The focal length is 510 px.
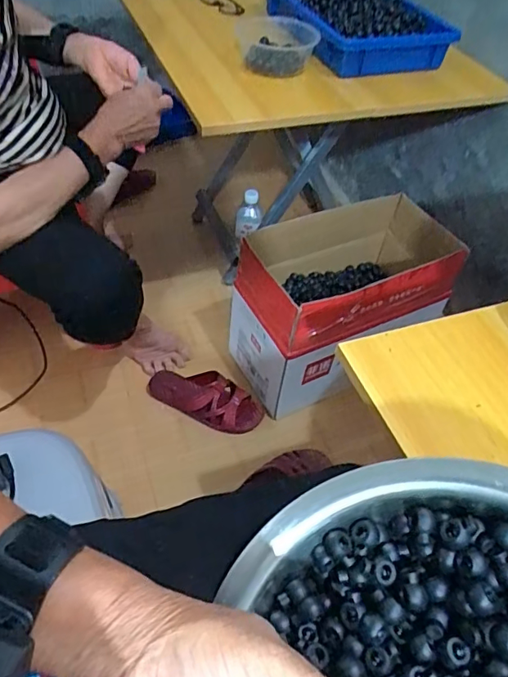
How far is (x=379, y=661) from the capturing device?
12.22 inches

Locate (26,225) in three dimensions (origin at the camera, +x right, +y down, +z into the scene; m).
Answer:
(-0.289, -0.144, 0.651)

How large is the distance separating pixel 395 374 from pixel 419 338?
0.180 ft

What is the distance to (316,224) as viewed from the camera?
99.1 cm

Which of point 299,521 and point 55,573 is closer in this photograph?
point 55,573

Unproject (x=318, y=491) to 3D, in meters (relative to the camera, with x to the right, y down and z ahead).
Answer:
(0.043, 0.101, 0.339)

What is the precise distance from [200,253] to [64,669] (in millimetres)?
1179

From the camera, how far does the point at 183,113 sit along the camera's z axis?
4.964 feet

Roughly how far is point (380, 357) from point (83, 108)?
30.01 inches

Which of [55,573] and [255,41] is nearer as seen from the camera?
[55,573]

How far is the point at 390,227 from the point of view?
1074mm

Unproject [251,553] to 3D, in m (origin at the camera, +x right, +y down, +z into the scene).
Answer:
(-0.002, 0.142, 0.337)

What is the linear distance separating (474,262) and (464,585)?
2.995ft

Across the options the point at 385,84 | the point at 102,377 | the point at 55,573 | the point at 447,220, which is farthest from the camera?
the point at 447,220

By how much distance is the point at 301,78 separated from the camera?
912 millimetres

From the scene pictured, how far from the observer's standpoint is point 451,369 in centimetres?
48.0

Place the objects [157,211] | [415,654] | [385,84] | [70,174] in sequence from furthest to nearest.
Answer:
[157,211] > [385,84] > [70,174] > [415,654]

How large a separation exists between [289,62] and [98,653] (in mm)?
903

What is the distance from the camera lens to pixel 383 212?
1.04 metres

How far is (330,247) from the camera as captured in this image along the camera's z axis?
105.7cm

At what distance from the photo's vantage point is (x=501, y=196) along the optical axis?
101.7 centimetres

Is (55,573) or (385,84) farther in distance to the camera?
(385,84)

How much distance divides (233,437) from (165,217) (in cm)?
71.0
